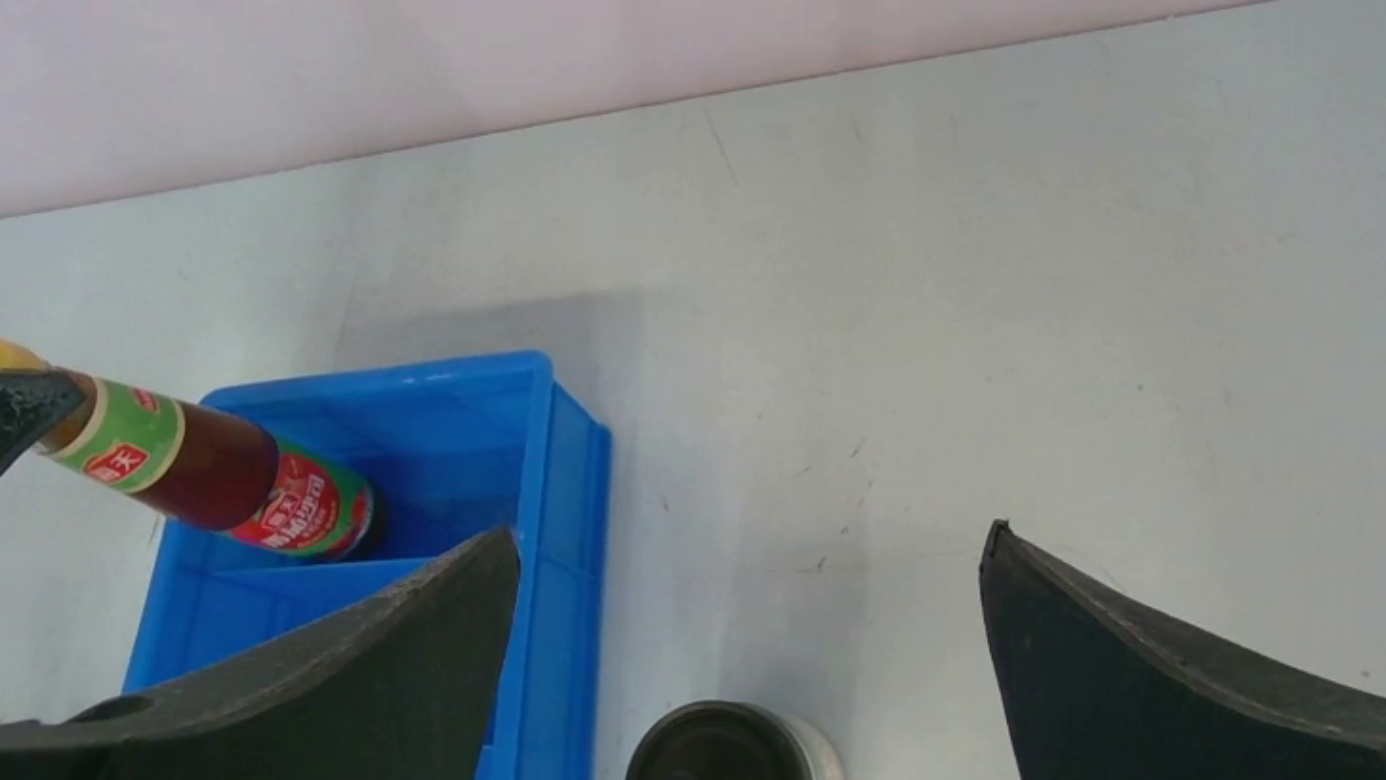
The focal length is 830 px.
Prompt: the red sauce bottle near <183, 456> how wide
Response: 4.9 centimetres

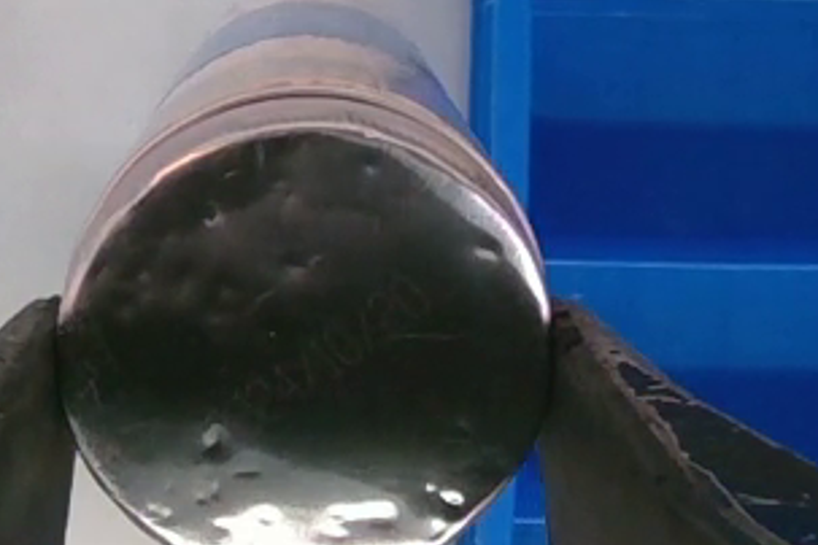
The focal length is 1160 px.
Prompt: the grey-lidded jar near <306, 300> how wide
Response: 5.7 centimetres

